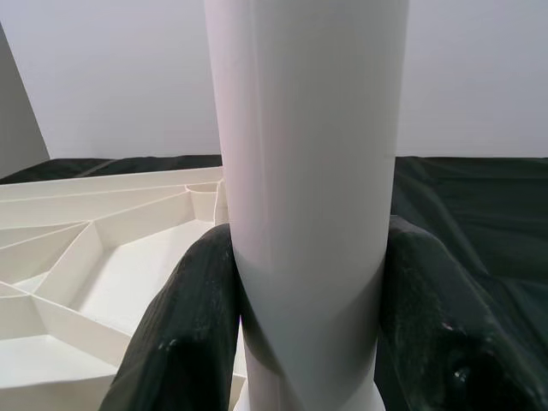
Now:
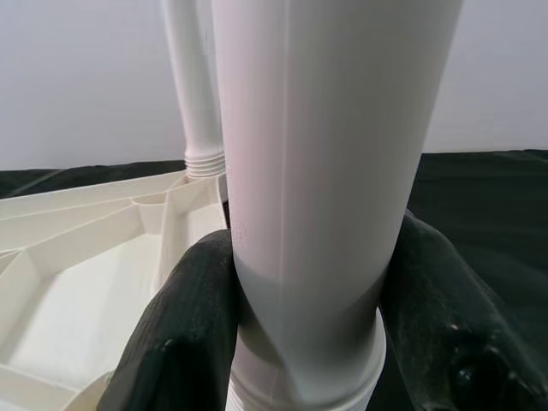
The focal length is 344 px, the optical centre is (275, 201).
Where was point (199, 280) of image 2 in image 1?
on the gripper
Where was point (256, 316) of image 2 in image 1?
on the gripper
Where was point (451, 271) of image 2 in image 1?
on the gripper
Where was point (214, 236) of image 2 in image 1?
on the gripper
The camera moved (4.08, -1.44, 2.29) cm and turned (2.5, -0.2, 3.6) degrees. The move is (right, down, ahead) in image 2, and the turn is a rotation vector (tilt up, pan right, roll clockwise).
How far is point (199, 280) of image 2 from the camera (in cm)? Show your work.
In image 1: it moves with the camera, so can't triangulate
Estimated depth ≈ 6.4 cm
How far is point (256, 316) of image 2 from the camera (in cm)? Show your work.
In image 1: it moves with the camera, so can't triangulate
Estimated depth ≈ 7.2 cm
